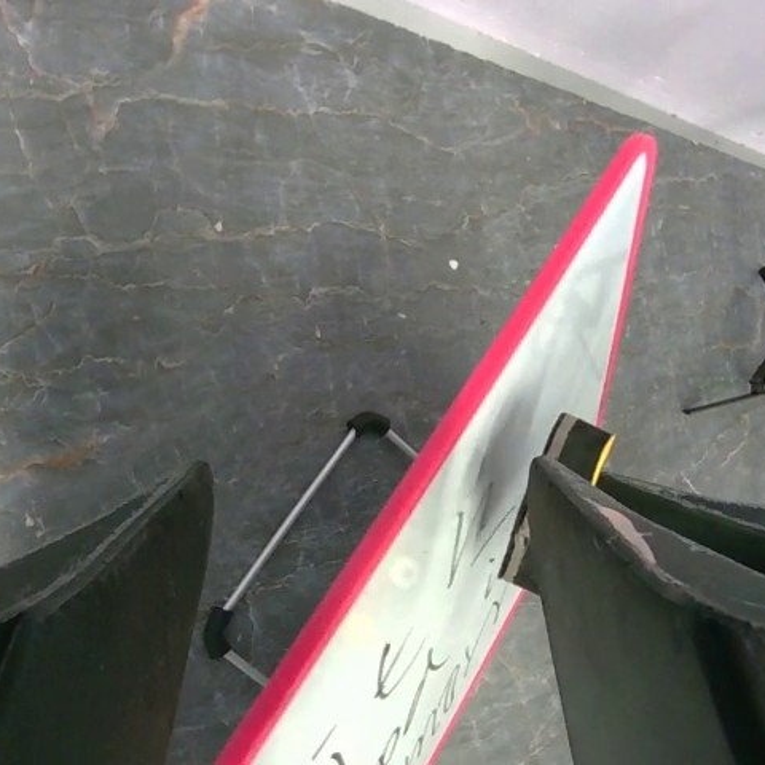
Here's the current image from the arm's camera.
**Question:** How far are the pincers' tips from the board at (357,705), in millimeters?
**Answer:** 101 millimeters away.

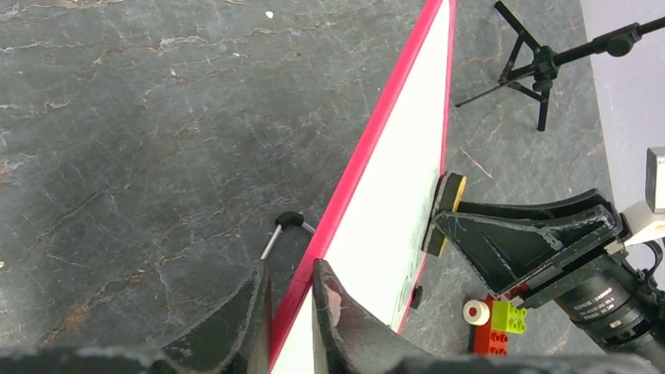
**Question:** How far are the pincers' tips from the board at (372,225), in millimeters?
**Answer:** 65 millimeters away.

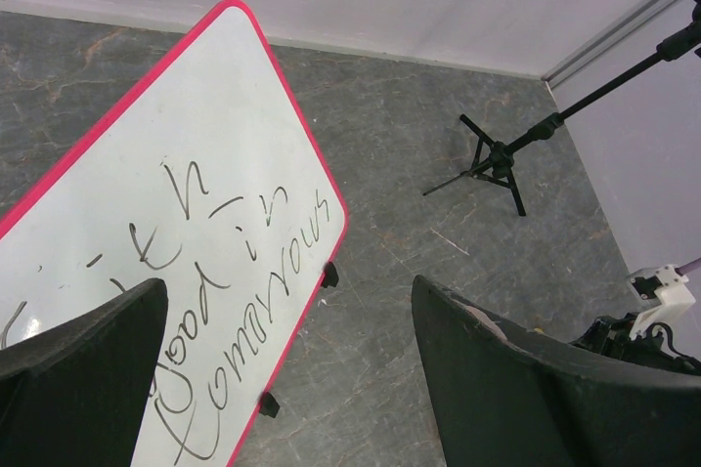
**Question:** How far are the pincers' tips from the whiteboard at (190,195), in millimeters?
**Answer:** 184 millimeters away.

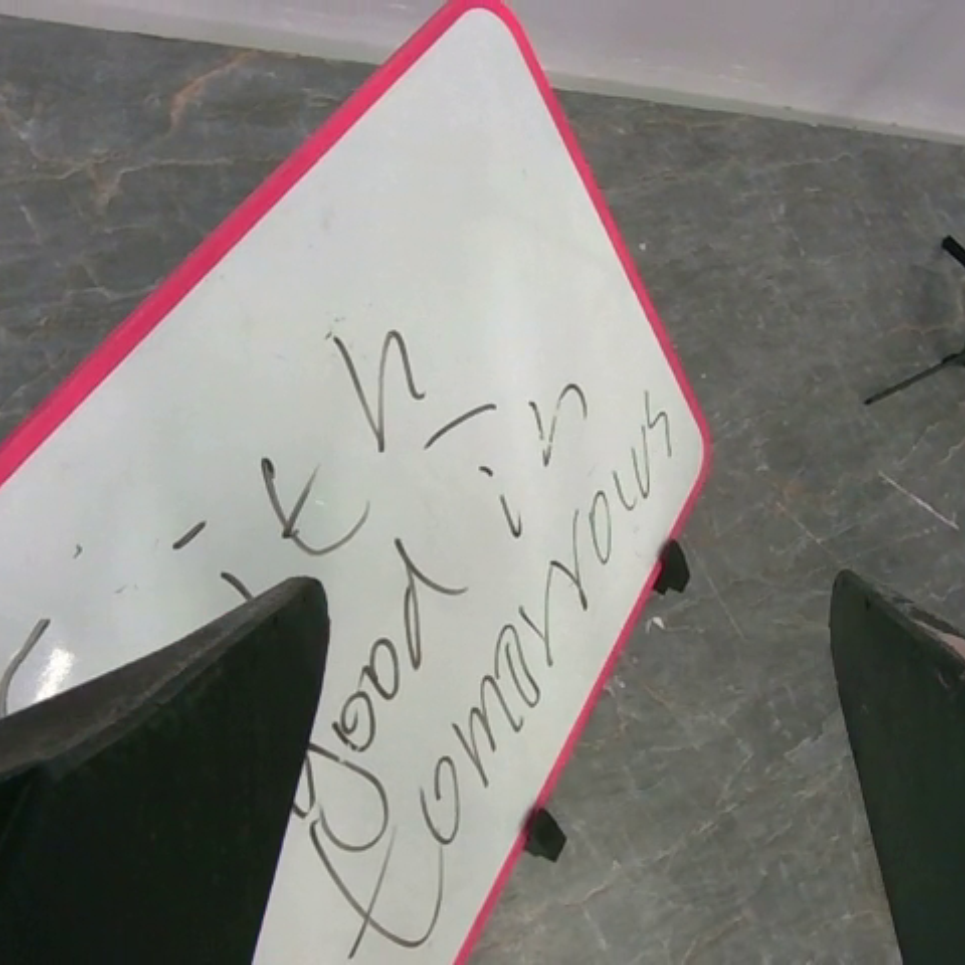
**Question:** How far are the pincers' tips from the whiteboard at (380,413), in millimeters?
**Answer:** 177 millimeters away.

